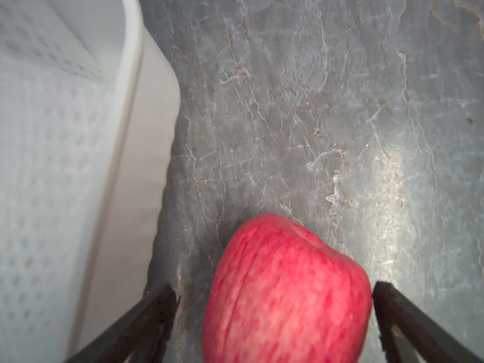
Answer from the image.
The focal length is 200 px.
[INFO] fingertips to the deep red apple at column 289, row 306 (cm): 3.0
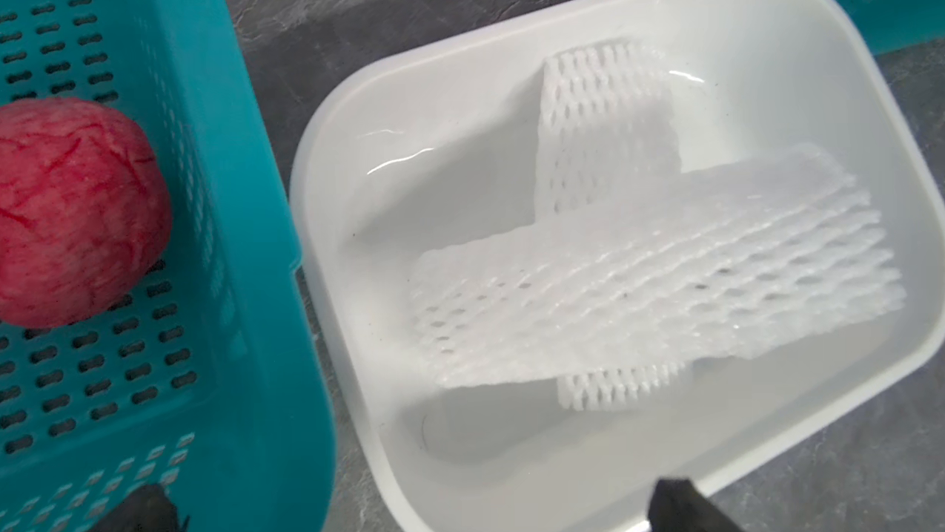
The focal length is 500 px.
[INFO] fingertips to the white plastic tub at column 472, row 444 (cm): 12.8
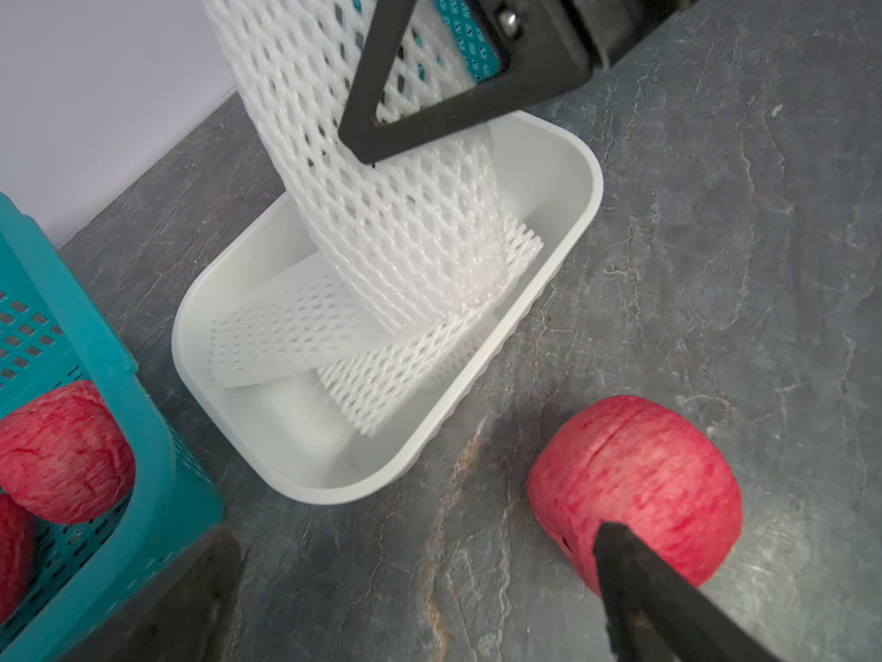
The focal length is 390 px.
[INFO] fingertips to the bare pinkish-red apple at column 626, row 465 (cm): 9.9
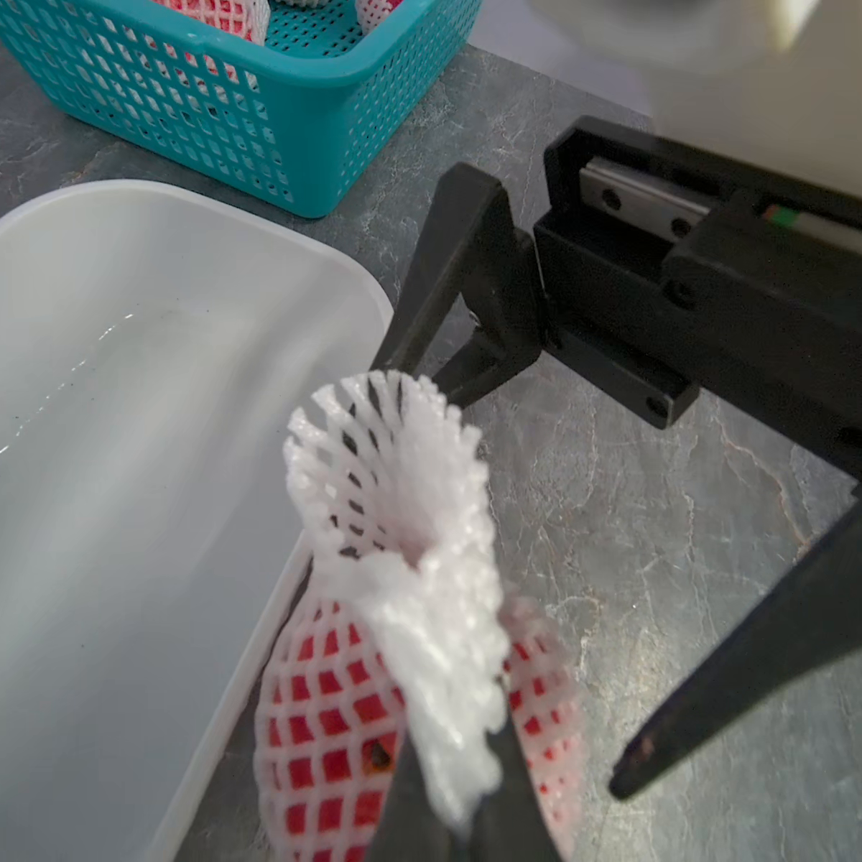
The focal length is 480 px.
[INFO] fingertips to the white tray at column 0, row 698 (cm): 18.2
